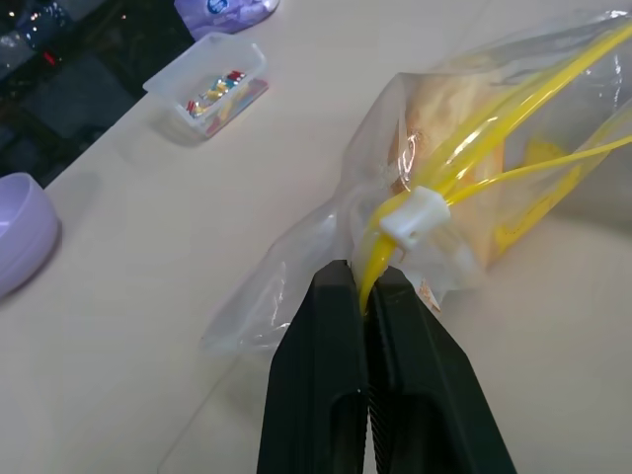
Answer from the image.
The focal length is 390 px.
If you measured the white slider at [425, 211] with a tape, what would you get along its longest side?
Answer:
It's about 1.2 cm long.
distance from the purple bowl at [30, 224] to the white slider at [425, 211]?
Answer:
36.7 cm or so.
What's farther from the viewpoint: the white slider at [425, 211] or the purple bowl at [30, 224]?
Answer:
My answer is the purple bowl.
